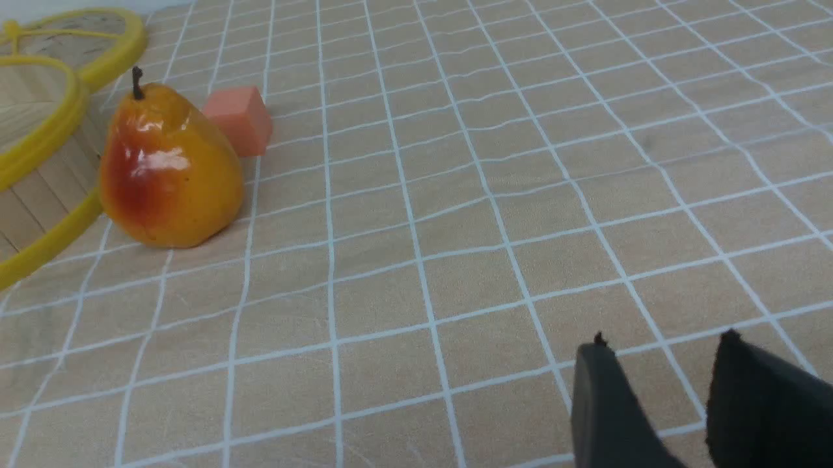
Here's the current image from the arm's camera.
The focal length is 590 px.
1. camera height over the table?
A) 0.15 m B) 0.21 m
B)
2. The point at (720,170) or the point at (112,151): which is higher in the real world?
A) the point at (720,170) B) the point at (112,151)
B)
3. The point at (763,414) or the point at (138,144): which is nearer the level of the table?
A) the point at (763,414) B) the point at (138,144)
B)
